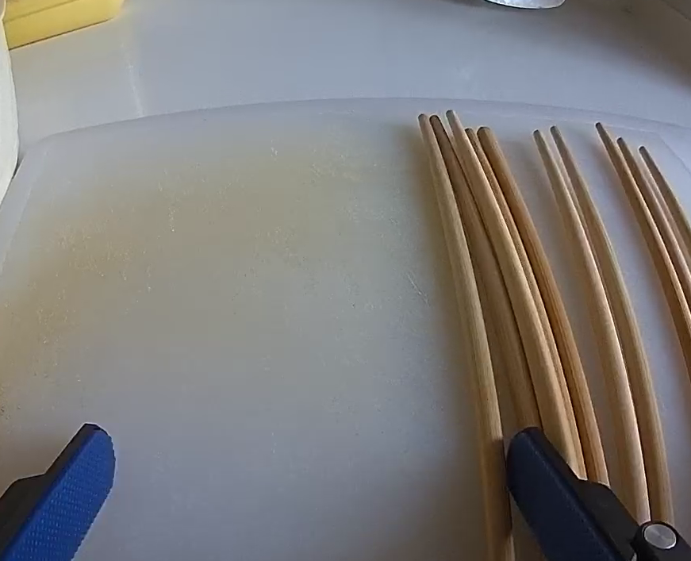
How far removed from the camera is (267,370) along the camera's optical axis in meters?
0.128

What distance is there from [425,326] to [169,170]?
0.373 feet

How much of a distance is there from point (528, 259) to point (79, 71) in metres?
0.274

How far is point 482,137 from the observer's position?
193 millimetres

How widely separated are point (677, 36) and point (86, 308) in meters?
0.582

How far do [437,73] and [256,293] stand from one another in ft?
0.608

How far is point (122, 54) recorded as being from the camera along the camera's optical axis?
26.4cm

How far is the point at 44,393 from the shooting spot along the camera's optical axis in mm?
117

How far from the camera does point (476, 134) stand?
196 mm

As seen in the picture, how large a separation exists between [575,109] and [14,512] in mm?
287

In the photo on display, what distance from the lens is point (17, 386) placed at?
0.117 m

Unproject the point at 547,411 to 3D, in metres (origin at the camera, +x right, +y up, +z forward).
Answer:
(0.054, -0.034, 0.119)

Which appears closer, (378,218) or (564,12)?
(378,218)

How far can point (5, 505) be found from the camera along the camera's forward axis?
6.6 cm

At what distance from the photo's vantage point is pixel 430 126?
19.7 cm

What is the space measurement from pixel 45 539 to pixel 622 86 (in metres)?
0.388

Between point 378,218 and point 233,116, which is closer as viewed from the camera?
point 378,218

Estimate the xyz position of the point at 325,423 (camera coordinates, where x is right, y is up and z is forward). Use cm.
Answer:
(-0.5, -3.6, 12.0)

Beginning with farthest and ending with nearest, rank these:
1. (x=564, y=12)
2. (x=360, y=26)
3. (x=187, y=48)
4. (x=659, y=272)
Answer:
(x=564, y=12) → (x=360, y=26) → (x=187, y=48) → (x=659, y=272)

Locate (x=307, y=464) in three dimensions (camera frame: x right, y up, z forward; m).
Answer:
(-0.009, -0.045, 0.113)

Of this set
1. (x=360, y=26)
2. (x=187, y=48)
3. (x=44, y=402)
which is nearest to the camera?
(x=44, y=402)

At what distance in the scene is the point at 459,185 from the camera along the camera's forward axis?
17.7 cm

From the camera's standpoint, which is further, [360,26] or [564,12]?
[564,12]
